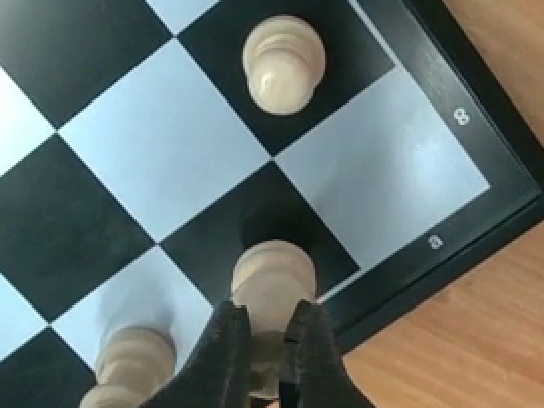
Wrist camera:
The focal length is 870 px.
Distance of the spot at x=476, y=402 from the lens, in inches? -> Estimated at 9 inches.
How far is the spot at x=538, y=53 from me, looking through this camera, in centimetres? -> It's 19 centimetres away.
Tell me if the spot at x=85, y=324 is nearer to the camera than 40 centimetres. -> Yes.
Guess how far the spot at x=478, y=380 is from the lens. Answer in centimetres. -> Its depth is about 21 centimetres.
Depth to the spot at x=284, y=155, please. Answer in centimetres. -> Somewhere near 18 centimetres.
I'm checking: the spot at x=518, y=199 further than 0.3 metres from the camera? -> No.
